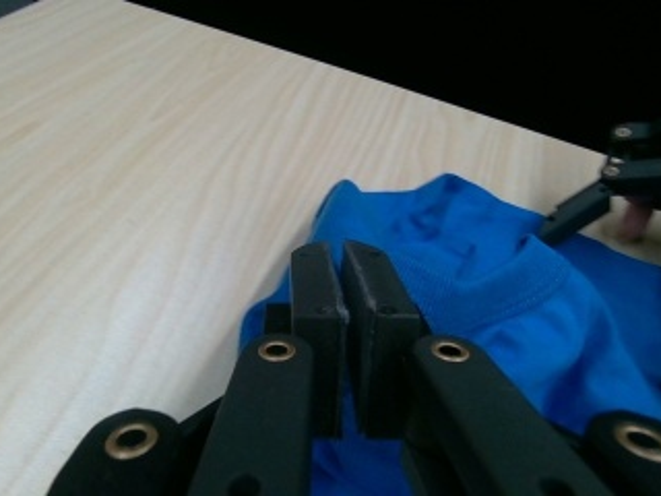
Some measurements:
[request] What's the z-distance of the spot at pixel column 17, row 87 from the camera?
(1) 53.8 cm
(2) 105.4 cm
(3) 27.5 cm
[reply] (3) 27.5 cm
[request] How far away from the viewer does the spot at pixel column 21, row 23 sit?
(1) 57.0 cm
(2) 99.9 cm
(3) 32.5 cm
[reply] (3) 32.5 cm
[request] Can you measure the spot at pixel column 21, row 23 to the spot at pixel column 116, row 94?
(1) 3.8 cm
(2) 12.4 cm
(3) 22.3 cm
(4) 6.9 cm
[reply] (2) 12.4 cm
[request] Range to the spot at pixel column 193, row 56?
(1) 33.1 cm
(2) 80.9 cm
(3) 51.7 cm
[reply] (1) 33.1 cm
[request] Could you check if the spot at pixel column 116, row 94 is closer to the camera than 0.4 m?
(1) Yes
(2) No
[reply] (1) Yes
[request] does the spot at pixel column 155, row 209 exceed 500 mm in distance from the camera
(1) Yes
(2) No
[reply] (2) No
